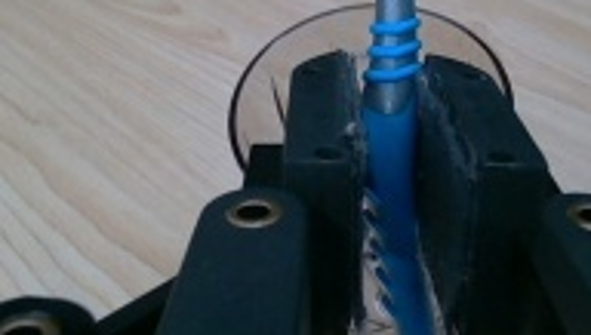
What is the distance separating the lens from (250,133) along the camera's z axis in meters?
0.192

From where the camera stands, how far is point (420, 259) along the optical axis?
0.105m

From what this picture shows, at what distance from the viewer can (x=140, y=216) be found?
0.296 metres

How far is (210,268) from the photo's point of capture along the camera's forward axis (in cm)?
6.7

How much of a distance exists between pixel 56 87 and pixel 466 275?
308mm

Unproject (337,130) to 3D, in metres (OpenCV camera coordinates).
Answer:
(0.005, -0.005, 0.085)

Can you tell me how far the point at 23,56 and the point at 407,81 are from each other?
0.319 meters

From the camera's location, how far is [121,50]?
356 mm

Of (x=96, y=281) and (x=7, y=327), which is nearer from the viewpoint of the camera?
(x=7, y=327)

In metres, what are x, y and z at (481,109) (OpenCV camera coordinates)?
(0.025, -0.008, 0.089)

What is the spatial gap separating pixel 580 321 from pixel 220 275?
0.113 feet

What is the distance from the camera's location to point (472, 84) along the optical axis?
96 mm

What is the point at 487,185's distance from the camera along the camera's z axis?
7.7 cm

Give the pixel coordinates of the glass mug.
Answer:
[297, 50]

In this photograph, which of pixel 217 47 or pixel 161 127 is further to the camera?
pixel 217 47

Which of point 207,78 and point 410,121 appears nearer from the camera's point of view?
point 410,121

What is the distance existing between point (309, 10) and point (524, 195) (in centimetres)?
28.8

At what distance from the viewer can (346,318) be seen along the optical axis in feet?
0.278
